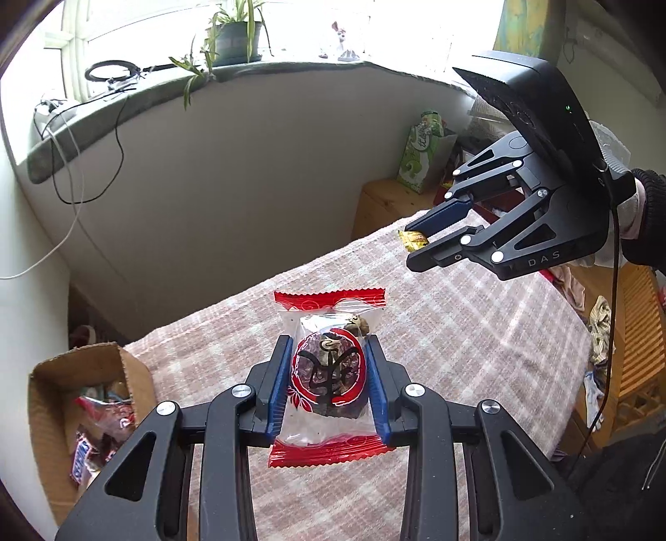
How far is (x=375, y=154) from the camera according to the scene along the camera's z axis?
0.80 meters

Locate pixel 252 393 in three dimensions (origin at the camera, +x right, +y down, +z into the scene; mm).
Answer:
(-26, 39, 77)

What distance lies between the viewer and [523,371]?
0.24 metres

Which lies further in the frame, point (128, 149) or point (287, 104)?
point (287, 104)

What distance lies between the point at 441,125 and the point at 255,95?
2.195ft

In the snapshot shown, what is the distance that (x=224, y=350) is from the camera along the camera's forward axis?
226mm

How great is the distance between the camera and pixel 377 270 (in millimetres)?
313

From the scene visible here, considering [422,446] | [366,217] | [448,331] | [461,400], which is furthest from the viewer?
[366,217]

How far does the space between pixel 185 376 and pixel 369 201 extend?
2.828ft

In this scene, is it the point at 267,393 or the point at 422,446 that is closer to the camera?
the point at 422,446

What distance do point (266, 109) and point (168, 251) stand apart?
0.43 meters

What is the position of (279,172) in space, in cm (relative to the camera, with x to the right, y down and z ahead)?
(-13.2, -27.9, 64.2)

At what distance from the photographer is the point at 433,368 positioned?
0.783 ft

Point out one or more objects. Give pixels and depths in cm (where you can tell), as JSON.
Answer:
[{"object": "cardboard box", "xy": [45, 399]}, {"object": "window", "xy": [374, 25]}, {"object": "red-edged snack packet", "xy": [328, 374], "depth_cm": 9.8}]

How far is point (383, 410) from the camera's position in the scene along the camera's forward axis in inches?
2.84

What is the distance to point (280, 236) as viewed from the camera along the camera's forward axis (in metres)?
0.82

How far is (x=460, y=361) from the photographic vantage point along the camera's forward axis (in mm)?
246

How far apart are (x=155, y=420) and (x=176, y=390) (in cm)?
17.2
